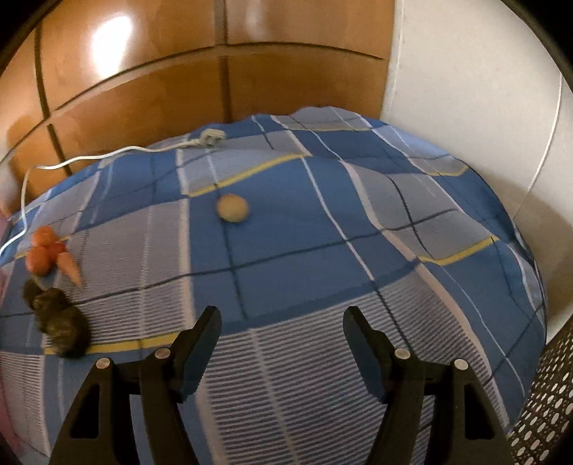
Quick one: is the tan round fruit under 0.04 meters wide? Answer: Yes
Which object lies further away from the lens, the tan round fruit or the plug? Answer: The plug
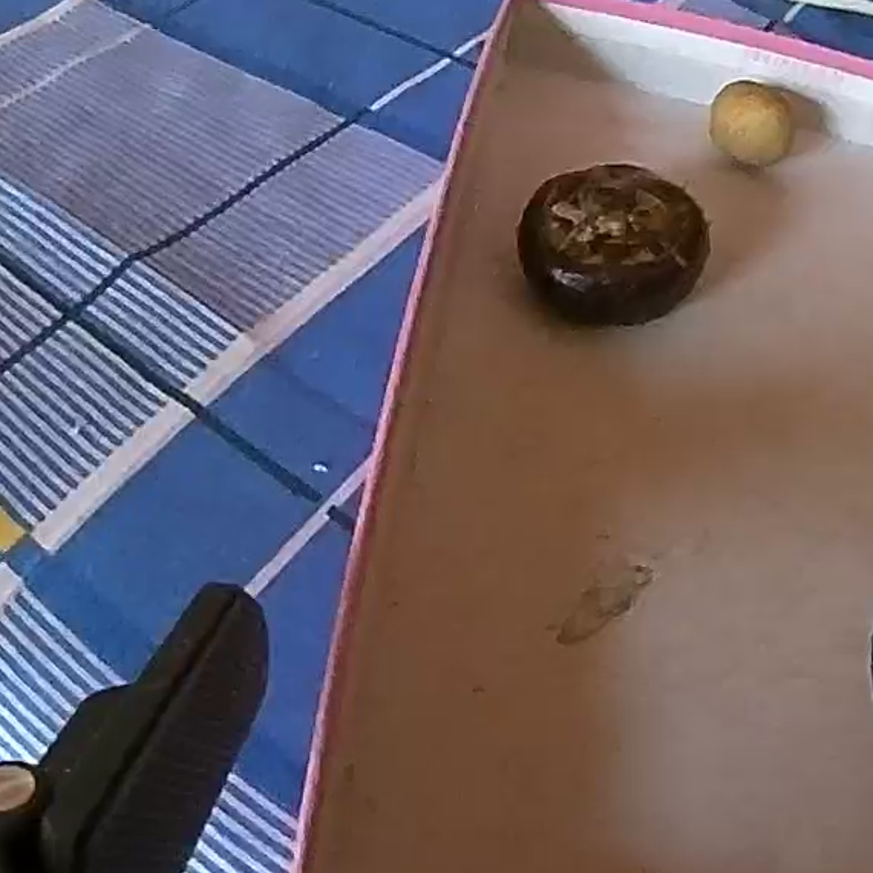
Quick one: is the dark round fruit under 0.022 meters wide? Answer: No
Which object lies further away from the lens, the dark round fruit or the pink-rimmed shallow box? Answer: The dark round fruit
